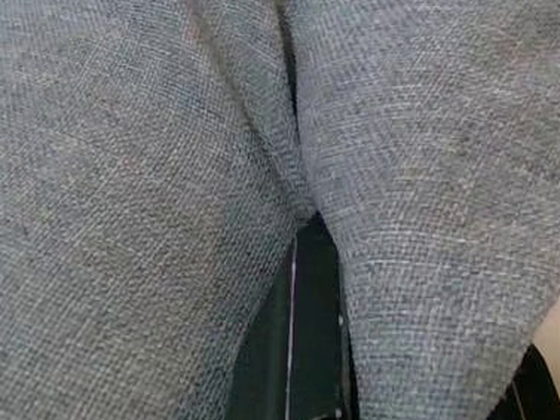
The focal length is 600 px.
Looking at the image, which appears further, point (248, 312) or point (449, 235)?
point (248, 312)

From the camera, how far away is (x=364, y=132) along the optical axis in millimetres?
81

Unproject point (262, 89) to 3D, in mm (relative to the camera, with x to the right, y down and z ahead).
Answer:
(-3, -21, 106)

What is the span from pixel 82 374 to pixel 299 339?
29 mm

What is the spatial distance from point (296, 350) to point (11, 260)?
1.68 inches

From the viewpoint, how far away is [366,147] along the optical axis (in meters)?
0.080

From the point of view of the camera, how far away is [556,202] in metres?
0.073

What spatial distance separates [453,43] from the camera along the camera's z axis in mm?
82

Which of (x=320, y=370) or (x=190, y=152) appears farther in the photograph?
(x=190, y=152)

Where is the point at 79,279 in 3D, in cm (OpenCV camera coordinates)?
(-2.7, 0.9, 8.5)

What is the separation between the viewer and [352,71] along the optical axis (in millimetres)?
87

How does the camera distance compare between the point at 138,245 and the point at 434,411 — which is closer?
the point at 434,411

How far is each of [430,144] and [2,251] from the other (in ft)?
0.197

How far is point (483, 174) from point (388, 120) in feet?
0.048

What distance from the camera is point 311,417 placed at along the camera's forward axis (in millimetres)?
64

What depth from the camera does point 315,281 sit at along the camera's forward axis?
3.12 inches

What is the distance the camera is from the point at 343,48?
9.1 cm

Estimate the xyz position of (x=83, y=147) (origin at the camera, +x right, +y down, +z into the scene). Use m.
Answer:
(-0.030, -0.010, 0.096)

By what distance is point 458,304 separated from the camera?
2.54 inches
